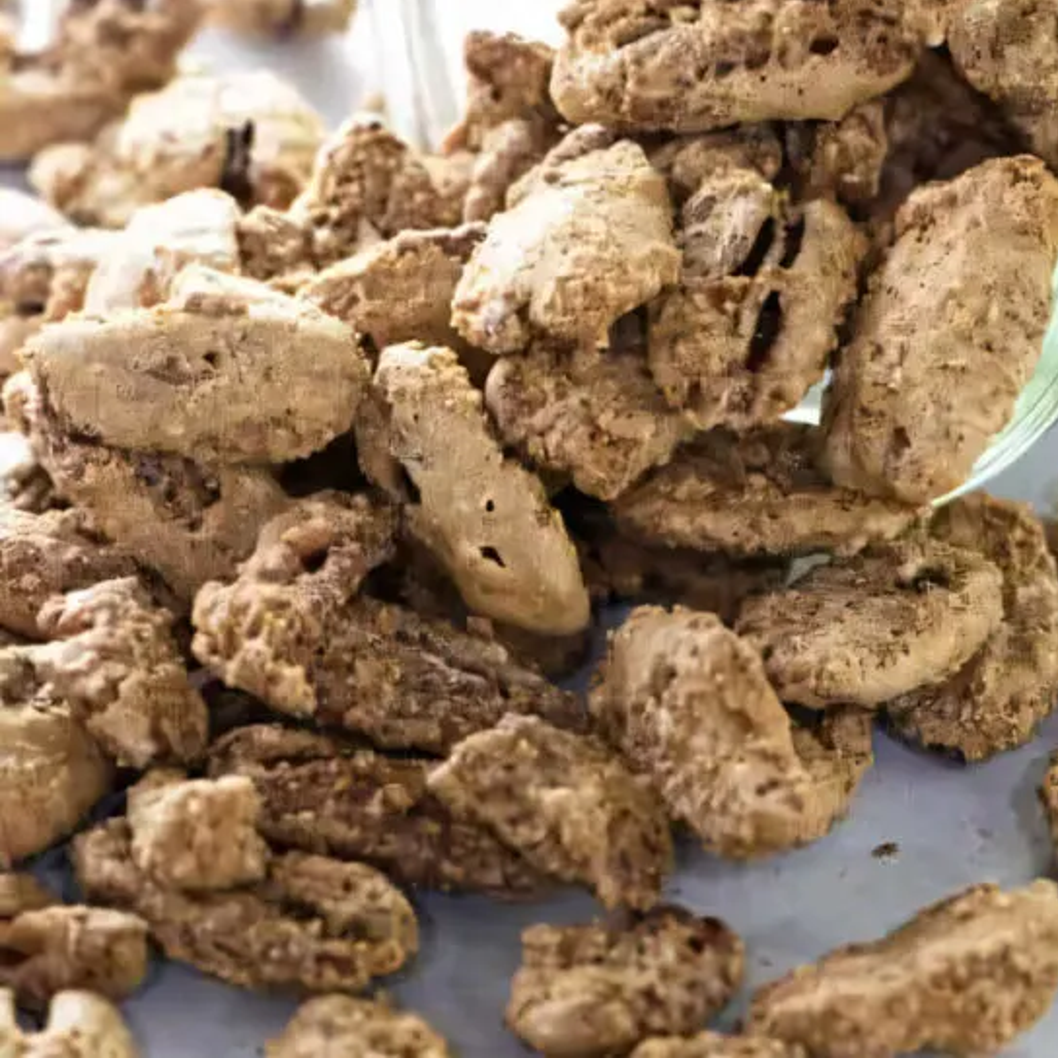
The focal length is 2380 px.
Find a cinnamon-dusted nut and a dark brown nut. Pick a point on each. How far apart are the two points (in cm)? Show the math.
Cinnamon-dusted nut: pixel (948, 333), depth ≈ 20.5 cm
Dark brown nut: pixel (356, 640), depth ≈ 20.5 cm
Gap across the image ≈ 5.7 cm
Depth gap = 20.5 − 20.5 = 0.0 cm
Total distance = √(gap across the image² + depth gap²) = √(5.7² + 0.0²) = 5.7 cm
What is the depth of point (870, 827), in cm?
21.1
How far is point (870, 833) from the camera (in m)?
0.210
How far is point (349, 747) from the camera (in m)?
0.204
